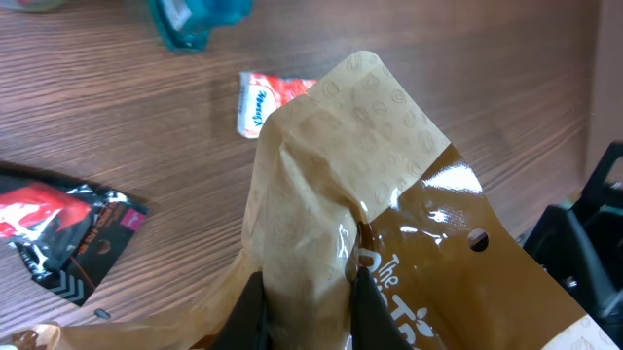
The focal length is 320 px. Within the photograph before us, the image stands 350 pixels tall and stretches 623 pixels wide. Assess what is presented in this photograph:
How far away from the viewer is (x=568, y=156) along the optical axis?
687mm

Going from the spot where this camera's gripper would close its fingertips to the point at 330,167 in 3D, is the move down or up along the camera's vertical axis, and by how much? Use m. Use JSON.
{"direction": "up", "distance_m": 0.036}

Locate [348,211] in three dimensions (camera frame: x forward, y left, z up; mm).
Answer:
(92, -11, -10)

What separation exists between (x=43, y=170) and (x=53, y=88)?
0.057m

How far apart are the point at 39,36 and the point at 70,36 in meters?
0.017

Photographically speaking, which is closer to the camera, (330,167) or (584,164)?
(330,167)

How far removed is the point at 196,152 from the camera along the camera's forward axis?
26.9 cm

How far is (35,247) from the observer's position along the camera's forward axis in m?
0.205

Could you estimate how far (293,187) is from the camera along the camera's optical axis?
0.287 feet

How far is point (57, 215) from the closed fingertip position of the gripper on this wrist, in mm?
204

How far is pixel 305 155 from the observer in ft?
0.298

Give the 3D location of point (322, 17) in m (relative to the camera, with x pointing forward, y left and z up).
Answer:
(0.311, -0.010, 0.156)

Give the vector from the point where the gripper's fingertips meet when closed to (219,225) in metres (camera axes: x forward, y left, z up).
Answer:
(0.196, 0.085, -0.012)

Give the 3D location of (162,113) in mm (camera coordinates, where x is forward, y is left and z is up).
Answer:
(250, 120, 50)

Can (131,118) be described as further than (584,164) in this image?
No

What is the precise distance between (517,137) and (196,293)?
0.565 m

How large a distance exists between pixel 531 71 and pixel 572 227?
41.8 centimetres

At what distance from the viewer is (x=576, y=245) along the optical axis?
0.778 ft

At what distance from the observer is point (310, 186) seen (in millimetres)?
89

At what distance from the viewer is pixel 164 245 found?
0.269 metres

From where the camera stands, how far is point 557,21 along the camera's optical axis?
559 millimetres

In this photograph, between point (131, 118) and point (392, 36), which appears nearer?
point (131, 118)

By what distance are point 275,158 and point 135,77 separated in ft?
0.667

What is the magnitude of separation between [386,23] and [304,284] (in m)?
0.348

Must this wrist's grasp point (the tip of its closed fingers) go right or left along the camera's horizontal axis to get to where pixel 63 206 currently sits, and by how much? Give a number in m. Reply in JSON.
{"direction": "left", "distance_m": 0.168}

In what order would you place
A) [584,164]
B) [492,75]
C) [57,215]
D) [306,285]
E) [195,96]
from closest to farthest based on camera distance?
[306,285] < [57,215] < [195,96] < [492,75] < [584,164]

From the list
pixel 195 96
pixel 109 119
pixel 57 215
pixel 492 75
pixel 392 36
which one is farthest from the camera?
pixel 492 75
